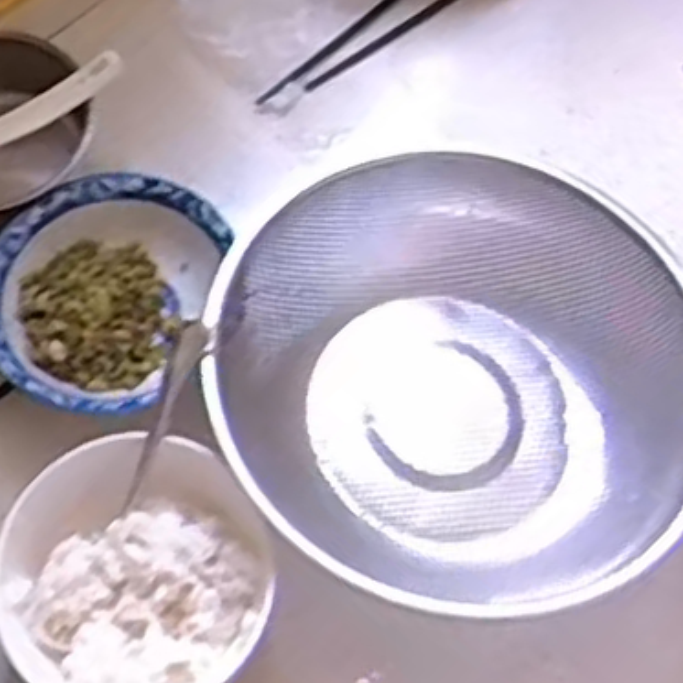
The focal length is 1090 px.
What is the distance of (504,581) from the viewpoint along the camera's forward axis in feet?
1.858

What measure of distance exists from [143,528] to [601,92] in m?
0.426

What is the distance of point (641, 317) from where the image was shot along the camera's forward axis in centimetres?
58.4

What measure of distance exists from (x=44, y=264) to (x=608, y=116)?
0.381 metres

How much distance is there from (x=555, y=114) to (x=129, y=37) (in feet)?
0.974

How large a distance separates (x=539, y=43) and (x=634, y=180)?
124 millimetres

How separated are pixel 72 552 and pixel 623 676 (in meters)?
0.273

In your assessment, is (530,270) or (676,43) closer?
(530,270)

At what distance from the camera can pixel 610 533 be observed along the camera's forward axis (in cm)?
56.6

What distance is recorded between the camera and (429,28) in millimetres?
745

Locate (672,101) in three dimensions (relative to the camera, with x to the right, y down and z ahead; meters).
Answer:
(0.222, -0.163, 0.748)

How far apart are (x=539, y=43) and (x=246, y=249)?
29.3 centimetres

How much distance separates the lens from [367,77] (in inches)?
28.64

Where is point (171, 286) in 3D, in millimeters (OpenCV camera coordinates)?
(-102, -33, 647)

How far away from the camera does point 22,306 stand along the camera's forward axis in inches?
24.26

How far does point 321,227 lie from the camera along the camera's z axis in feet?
2.019

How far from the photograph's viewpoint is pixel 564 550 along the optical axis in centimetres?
57.0

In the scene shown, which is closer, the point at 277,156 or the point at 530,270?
the point at 530,270

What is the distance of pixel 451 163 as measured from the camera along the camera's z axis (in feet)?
1.969

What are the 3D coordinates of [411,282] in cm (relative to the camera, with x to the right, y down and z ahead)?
(3.9, -3.5, 62.9)

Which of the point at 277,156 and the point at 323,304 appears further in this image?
the point at 277,156
